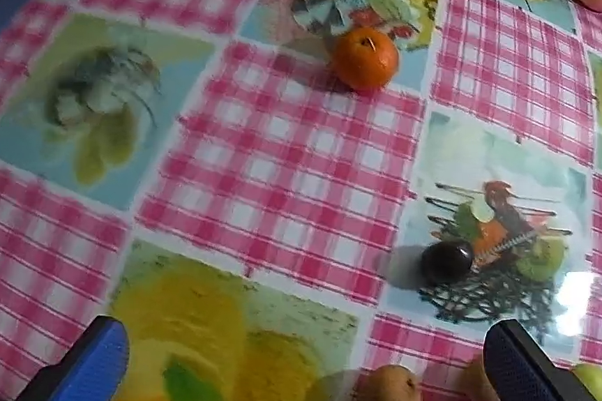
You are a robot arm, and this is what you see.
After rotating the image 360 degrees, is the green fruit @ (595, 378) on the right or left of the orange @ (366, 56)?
Right.
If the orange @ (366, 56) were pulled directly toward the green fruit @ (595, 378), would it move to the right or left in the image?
Right.
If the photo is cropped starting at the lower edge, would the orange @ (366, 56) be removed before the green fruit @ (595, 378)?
No.
